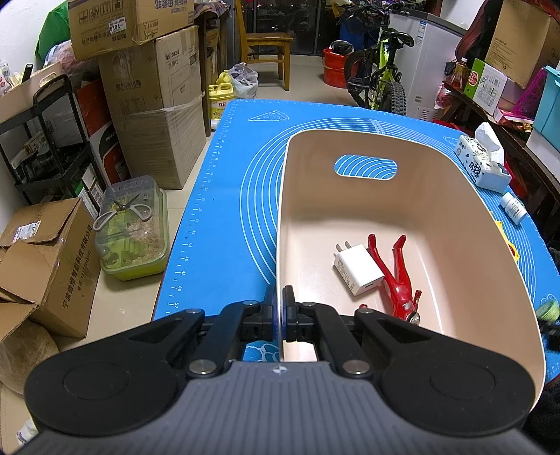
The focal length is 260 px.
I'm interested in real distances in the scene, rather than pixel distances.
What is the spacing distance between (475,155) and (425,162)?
287 mm

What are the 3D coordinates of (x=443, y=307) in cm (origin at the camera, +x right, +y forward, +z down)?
(18.5, 24.9, 9.0)

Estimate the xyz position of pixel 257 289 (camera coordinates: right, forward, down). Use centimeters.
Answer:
(-2.6, 26.9, 6.4)

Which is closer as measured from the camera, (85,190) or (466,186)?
(466,186)

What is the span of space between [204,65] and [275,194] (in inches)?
41.10

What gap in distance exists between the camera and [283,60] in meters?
1.68

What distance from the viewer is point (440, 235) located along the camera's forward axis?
278mm

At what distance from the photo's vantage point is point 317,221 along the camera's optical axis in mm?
332

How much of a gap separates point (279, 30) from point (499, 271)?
3278 mm

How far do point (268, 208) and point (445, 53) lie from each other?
1.53m

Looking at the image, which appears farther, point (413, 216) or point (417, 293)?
point (413, 216)

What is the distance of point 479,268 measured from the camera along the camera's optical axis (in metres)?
0.21

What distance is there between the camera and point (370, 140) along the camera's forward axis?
0.899 ft

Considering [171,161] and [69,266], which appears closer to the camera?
[69,266]

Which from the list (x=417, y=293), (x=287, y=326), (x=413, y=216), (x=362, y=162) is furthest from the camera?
(x=362, y=162)

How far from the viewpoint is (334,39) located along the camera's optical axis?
2458mm

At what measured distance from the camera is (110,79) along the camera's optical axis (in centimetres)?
64.5

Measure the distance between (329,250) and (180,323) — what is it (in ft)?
0.81

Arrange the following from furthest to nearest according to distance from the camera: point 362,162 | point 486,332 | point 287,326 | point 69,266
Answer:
point 69,266 → point 362,162 → point 486,332 → point 287,326

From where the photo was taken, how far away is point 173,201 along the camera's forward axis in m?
0.98

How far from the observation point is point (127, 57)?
59.2 centimetres

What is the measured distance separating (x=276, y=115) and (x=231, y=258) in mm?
375

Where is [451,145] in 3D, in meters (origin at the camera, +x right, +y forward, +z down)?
(0.427, 0.536, -0.212)
